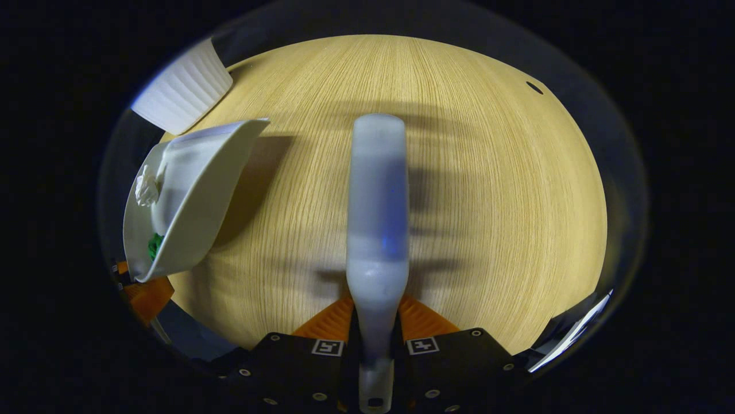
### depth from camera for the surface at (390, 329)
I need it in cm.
9.1 cm

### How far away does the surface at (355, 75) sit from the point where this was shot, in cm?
16.4 cm

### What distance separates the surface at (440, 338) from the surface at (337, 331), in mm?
55 mm

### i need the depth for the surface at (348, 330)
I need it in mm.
82 mm

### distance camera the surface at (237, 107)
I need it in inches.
6.5 in

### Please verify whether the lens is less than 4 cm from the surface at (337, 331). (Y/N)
N

